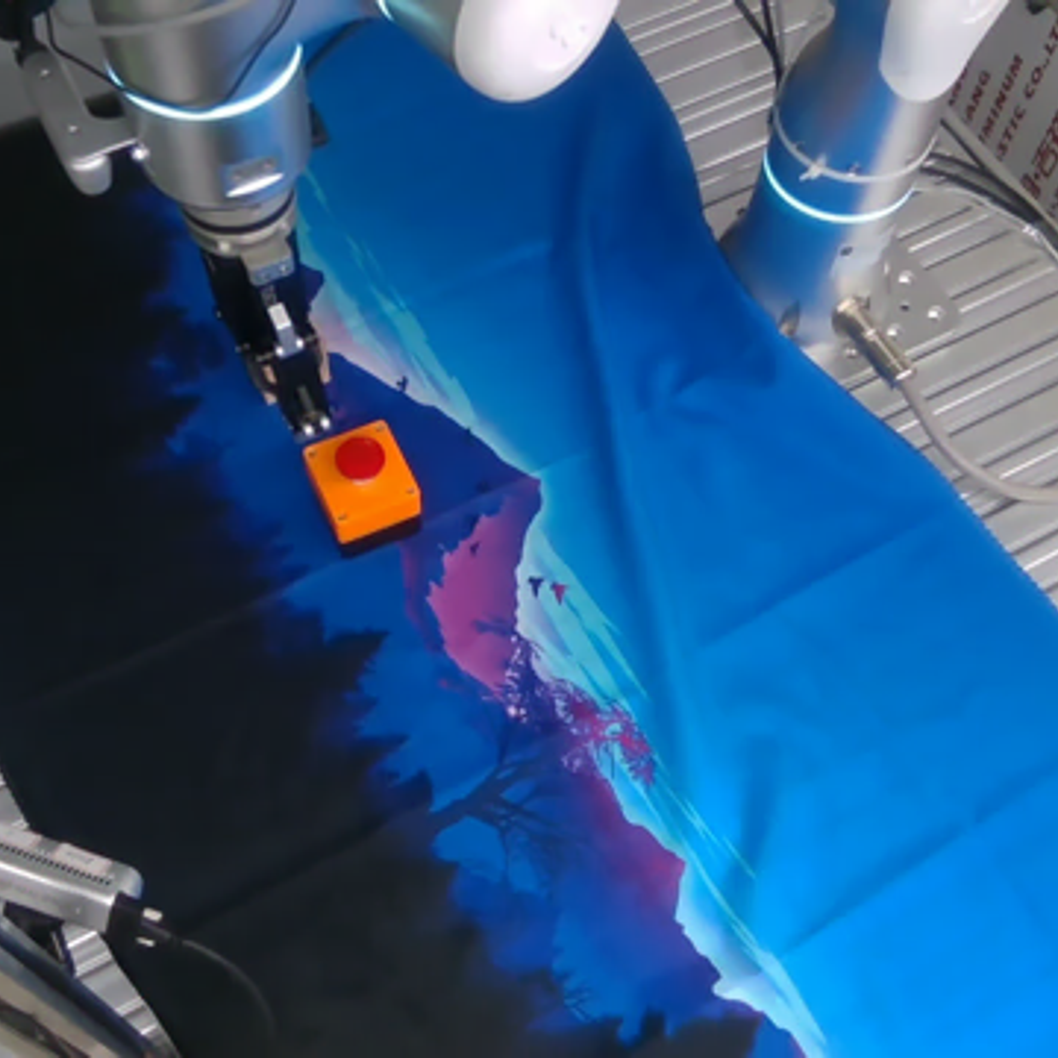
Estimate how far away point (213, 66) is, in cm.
65.3
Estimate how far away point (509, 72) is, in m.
0.634
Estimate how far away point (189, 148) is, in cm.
70.2
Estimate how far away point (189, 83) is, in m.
0.660
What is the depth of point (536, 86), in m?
0.656
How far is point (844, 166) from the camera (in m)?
1.032
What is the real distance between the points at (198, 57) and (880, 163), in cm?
57.8
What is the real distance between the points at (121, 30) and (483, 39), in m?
0.173
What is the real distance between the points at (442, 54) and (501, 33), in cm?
4.3
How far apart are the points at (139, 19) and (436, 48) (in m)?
0.138
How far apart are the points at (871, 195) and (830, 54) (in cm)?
12.7
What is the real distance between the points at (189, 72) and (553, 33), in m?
0.177
